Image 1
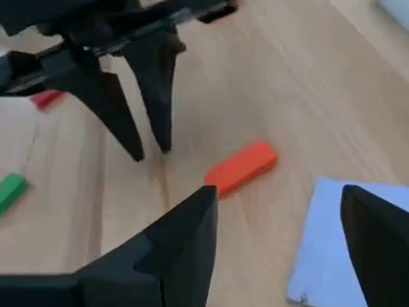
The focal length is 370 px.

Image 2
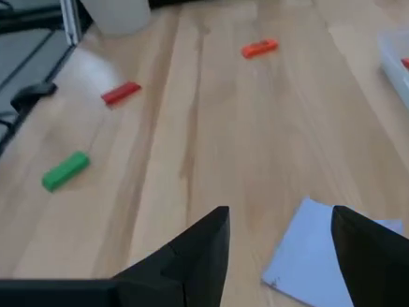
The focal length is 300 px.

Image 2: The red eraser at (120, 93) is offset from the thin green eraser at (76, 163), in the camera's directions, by 1.1 centimeters right, 9.1 centimeters up and 8.0 centimeters forward.
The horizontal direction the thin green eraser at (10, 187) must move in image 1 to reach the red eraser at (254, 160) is right.
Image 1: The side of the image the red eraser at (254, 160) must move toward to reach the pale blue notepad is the right.
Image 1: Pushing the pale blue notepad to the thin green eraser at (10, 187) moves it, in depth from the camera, farther
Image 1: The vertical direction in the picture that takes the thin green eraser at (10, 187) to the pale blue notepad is down.
